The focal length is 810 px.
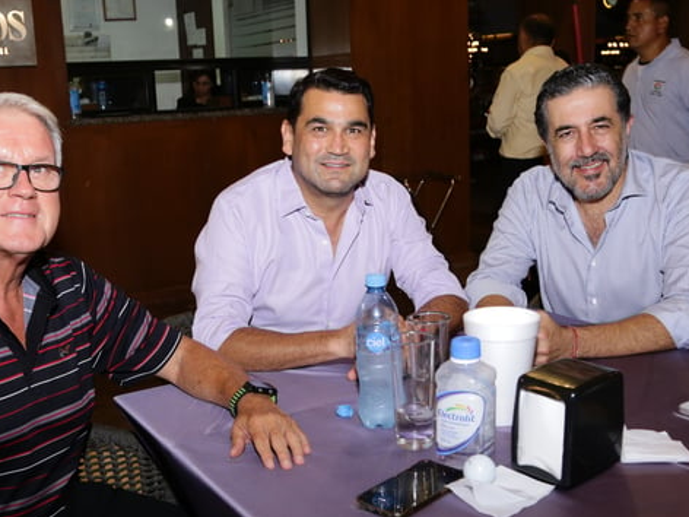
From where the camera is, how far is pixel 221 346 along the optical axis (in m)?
1.92

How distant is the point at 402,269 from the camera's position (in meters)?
2.43

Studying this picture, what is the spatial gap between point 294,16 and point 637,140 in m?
2.86

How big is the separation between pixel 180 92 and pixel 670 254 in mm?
5387

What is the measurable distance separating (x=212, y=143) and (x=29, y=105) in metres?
4.25

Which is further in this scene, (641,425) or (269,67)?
(269,67)

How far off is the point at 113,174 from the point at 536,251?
3752mm

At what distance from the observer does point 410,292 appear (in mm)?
2405

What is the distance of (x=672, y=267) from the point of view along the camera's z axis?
2.07 metres

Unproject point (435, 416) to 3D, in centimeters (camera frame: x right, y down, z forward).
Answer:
(15, 26, 131)

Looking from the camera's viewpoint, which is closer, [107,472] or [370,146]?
[107,472]

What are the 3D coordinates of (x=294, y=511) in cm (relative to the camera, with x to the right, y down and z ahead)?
(-7, 36, 114)

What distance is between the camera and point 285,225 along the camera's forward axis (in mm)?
2268

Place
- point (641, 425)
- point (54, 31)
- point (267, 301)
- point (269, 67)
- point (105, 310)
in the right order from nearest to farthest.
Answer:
1. point (641, 425)
2. point (105, 310)
3. point (267, 301)
4. point (54, 31)
5. point (269, 67)

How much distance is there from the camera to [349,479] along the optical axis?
1235 millimetres

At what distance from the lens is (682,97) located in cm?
473

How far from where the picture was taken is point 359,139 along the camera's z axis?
7.62ft

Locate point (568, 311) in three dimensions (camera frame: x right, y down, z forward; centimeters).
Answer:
(64, 15, 235)

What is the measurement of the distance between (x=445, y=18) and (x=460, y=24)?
0.16 metres

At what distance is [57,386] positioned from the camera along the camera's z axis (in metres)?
1.51

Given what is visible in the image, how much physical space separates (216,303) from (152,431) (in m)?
0.61

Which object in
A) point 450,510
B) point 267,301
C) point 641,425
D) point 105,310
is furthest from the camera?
point 267,301
